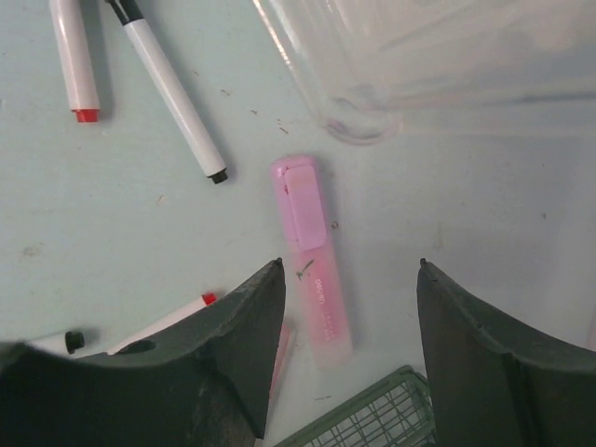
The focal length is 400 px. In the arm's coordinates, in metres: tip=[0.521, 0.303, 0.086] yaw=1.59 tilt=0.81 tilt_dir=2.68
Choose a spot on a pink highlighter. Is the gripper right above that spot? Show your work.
Pink highlighter: at (294, 171)
Spot straight below the gripper: (303, 239)
Offset right in the image: about -0.003 m
Offset up in the image: about 0.033 m
Image right, in the arm's axes = (cos(yaw), sin(yaw)) = (cos(1.59), sin(1.59)) = (-0.019, 1.000)
Image up, in the arm's axes = (-sin(yaw), cos(yaw)) = (-1.000, -0.019)
Move = offset right * image right + offset up * image up = -0.003 * (-0.019, 1.000) + 0.033 * (-1.000, -0.019) = (-0.033, -0.004) m
Target = tip + move = (0.521, 0.303) + (-0.033, -0.004) = (0.488, 0.299) m
Length of the move = sqrt((-0.033)^2 + (-0.004)^2) = 0.033 m
Lined up (within 0.02 m)? 0.033 >= 0.02, so no
